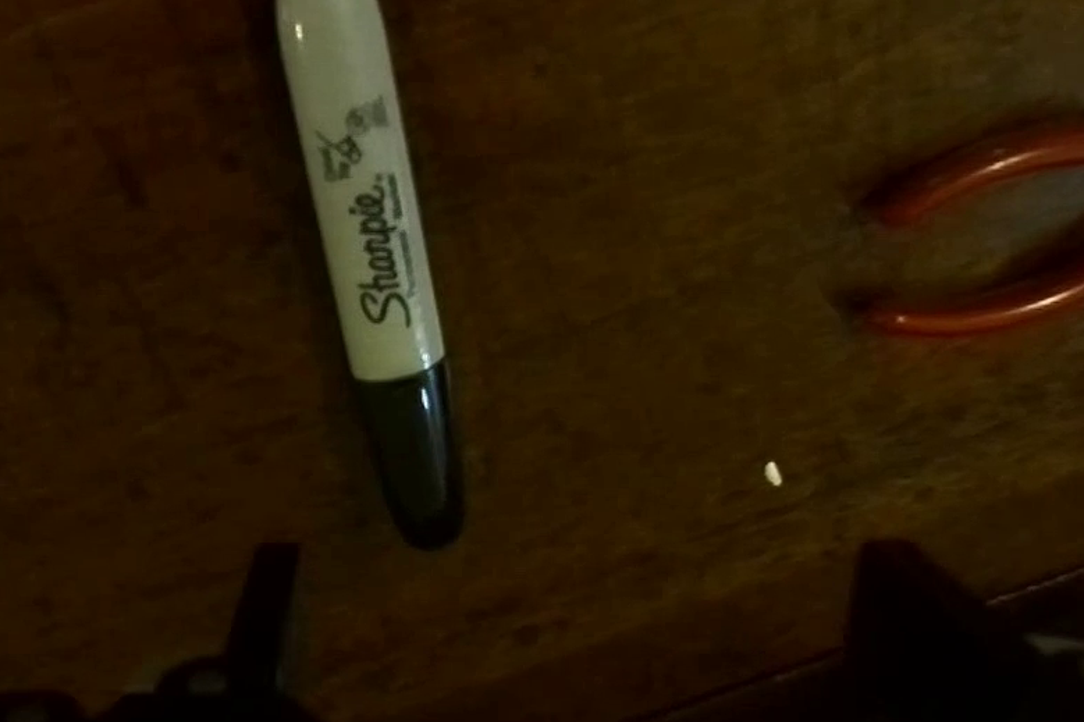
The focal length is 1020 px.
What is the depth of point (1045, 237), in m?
0.24
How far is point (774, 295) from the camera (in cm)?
24.2
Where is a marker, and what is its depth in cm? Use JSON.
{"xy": [370, 207], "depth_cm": 20.1}
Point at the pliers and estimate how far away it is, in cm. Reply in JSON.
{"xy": [1069, 153], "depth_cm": 22.5}
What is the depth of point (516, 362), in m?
0.24
